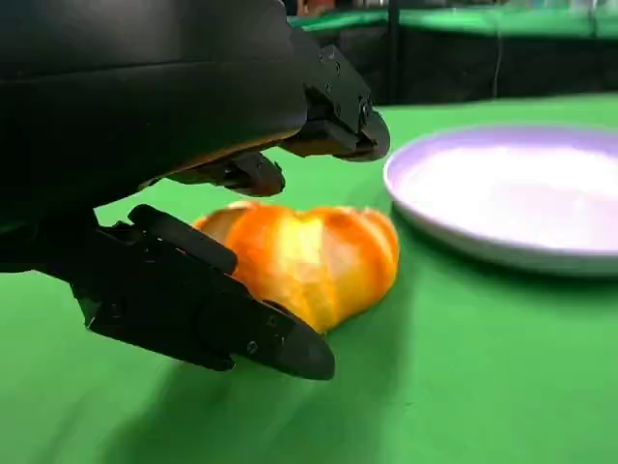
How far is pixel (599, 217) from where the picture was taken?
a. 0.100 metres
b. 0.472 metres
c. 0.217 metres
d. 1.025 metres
c
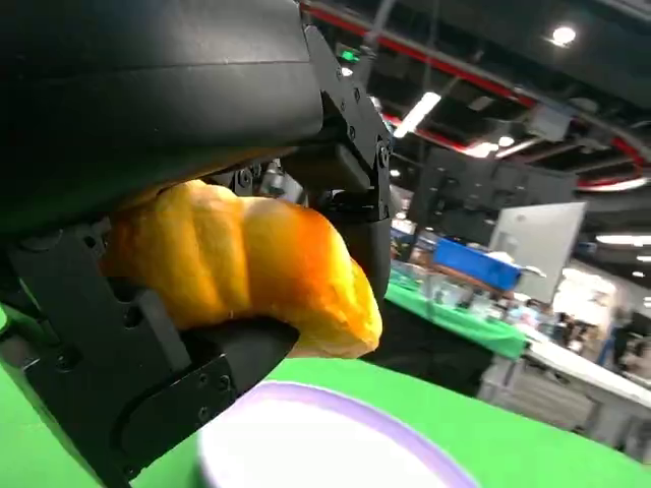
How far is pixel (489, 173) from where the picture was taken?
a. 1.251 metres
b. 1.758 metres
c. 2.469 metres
c
